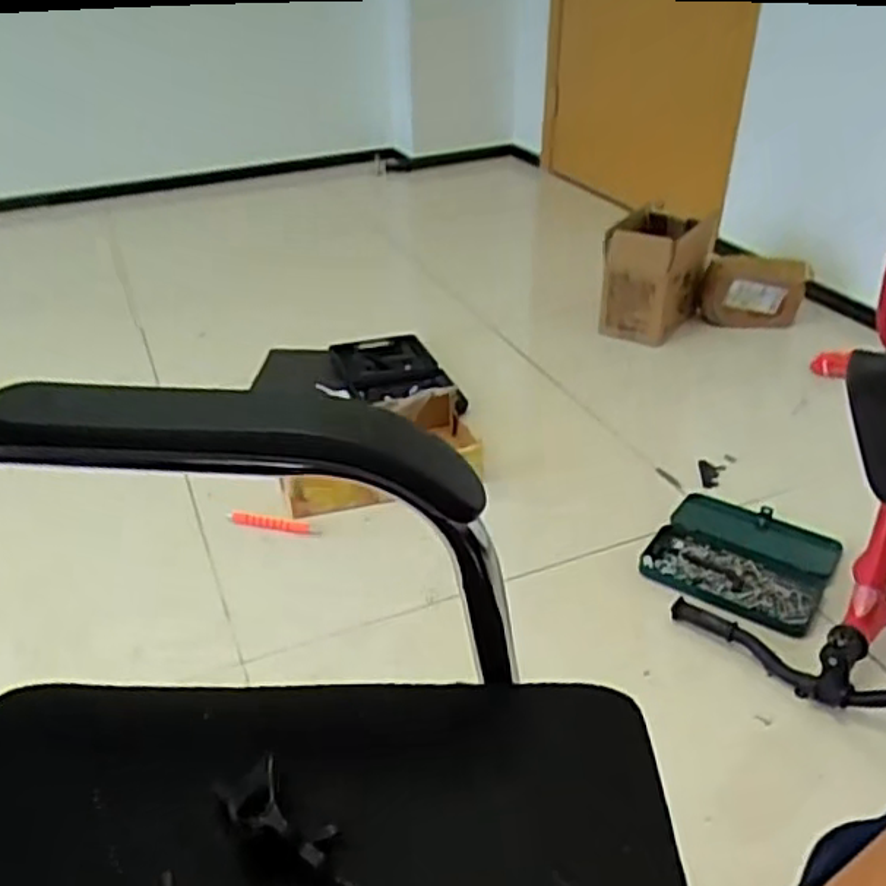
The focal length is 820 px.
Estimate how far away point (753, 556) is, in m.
1.232
